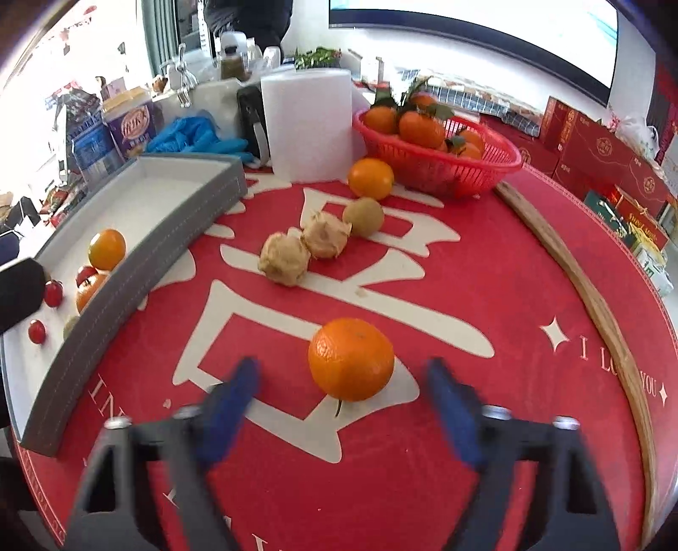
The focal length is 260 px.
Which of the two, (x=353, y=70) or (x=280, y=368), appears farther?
(x=353, y=70)

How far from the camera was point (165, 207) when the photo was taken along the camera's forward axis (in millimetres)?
205

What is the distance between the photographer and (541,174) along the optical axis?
0.928ft

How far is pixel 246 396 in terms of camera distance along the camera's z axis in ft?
0.312

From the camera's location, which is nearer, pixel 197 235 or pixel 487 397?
pixel 487 397

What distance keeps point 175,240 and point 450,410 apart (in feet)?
0.628

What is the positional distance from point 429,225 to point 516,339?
0.343 feet

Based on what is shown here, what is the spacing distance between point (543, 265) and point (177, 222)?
11.05 inches

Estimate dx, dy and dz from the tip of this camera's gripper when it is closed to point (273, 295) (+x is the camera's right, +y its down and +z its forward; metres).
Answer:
(-0.041, -0.034, 0.019)

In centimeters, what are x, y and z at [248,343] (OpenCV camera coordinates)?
(-4.9, 2.8, 12.9)

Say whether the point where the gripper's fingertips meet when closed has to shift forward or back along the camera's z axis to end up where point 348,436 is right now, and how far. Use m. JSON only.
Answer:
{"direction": "back", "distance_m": 0.027}

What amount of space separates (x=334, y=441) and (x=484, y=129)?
323 millimetres

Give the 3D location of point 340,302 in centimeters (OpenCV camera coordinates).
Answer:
(-0.1, 0.7, 14.5)

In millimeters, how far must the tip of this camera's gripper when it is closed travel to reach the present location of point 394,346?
27

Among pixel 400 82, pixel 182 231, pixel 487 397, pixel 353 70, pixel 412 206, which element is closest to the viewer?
pixel 487 397

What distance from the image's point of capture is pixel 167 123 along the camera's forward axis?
0.244 meters

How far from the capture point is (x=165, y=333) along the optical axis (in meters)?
0.131

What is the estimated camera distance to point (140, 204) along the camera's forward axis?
0.214 metres

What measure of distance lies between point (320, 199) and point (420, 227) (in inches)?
3.26

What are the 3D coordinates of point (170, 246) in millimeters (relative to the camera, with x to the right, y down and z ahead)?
(-120, -30, 154)

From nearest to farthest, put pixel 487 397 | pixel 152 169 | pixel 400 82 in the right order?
1. pixel 487 397
2. pixel 152 169
3. pixel 400 82

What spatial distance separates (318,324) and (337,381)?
0.047m

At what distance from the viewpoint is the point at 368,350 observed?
9.8cm

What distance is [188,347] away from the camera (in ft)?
0.414

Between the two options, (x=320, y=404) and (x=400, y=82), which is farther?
(x=400, y=82)

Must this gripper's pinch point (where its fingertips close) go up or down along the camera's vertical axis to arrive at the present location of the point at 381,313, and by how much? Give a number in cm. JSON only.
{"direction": "up", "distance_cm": 2.4}

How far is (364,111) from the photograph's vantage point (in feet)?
0.697
